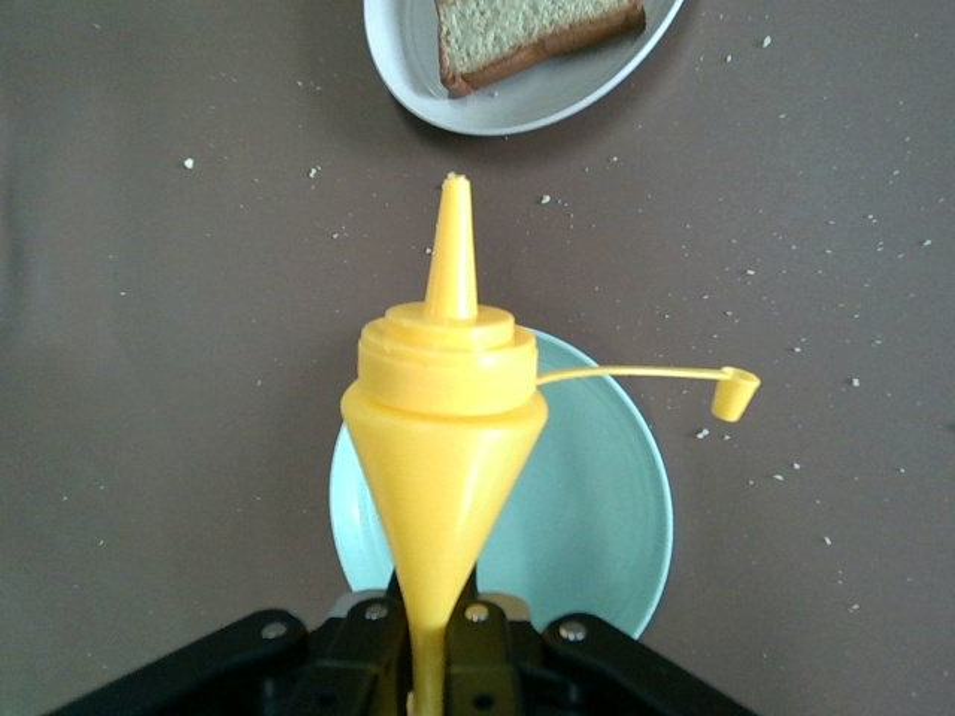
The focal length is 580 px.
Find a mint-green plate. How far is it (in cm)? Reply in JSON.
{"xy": [582, 537], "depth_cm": 30.3}
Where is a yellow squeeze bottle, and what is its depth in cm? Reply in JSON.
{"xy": [442, 409], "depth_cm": 11.5}
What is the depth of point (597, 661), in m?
0.100
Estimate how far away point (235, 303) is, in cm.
42.4
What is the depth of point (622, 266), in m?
0.307
